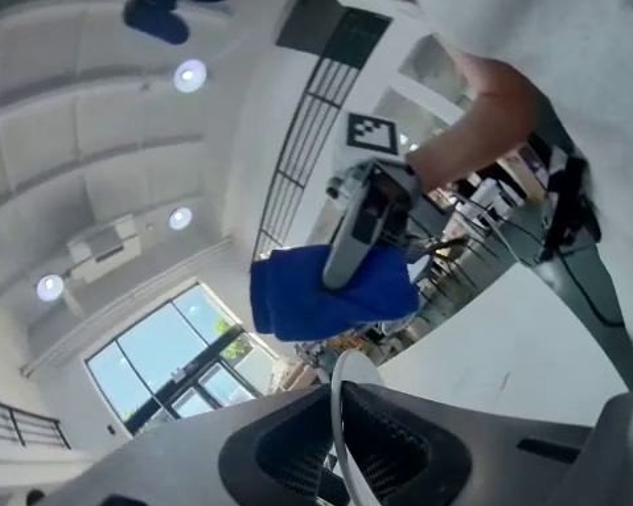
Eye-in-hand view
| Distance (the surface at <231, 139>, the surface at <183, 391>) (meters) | 5.53 |
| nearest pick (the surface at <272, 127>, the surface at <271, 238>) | surface at <272, 127> |
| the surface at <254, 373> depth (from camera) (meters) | 3.94 |
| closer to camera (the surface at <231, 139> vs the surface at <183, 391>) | surface at <183, 391> |
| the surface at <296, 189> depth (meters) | 3.88 |
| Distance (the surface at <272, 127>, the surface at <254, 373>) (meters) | 5.12 |
